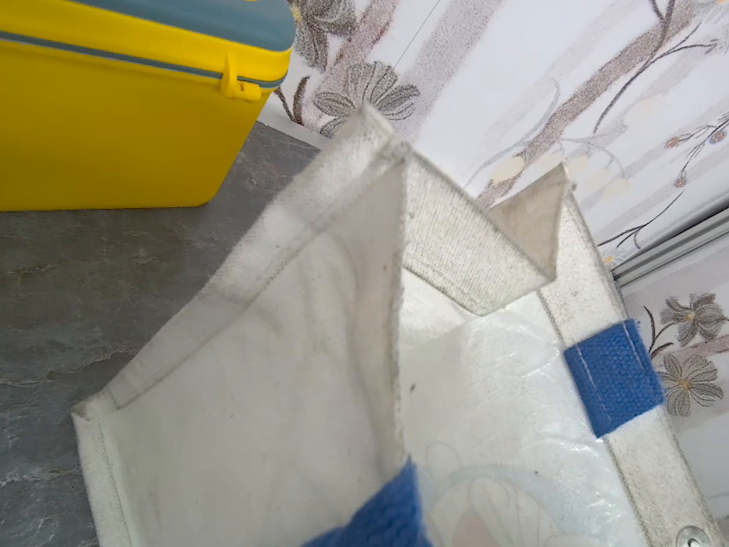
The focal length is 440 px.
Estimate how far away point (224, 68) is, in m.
0.205
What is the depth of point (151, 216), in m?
0.275
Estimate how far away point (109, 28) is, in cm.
17.1
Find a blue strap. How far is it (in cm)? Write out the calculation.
Position in the image: (611, 370)
Endpoints: (596, 335), (632, 418)
Apparent size = √((632 - 596)² + (418 - 335)²) = 90 px
Actual size ≈ 3.8 cm
Depth = focal length · actual size / apparent size = 440 · 3.8 / 90 = 18.6 cm
